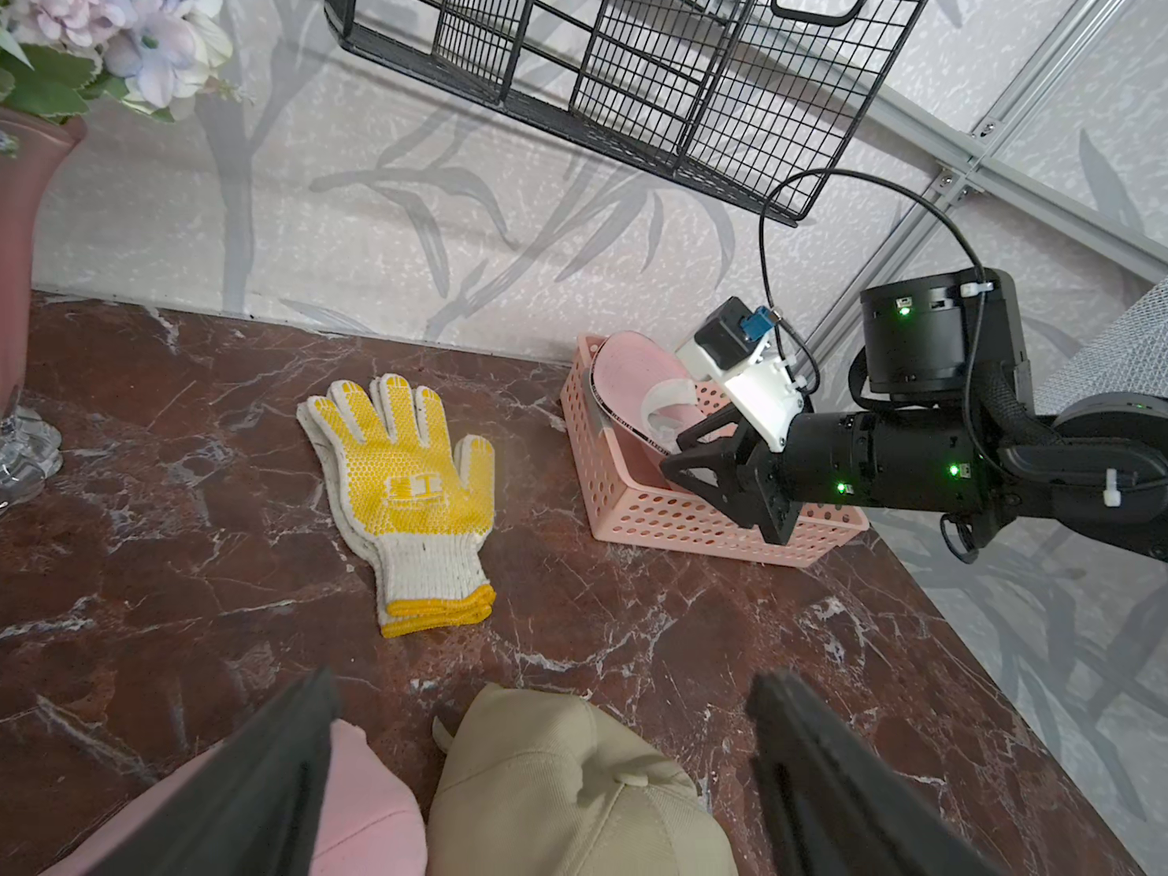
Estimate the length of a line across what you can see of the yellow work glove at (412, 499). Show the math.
Real size: about 14.0 cm
Edge pixels: (338, 525), (494, 471)
Size in the image = sqrt((494 - 338)^2 + (525 - 471)^2) = 165 px
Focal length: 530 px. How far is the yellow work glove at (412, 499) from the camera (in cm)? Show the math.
Depth = focal length * real size / size in the image = 530 * 14.0 / 165 = 45.0 cm
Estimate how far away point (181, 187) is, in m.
0.458
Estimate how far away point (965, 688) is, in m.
0.552
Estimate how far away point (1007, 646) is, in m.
0.629
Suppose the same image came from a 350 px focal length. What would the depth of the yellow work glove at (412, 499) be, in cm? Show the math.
Depth = focal length * real size / size in the image = 350 * 14.0 / 165 = 29.7 cm
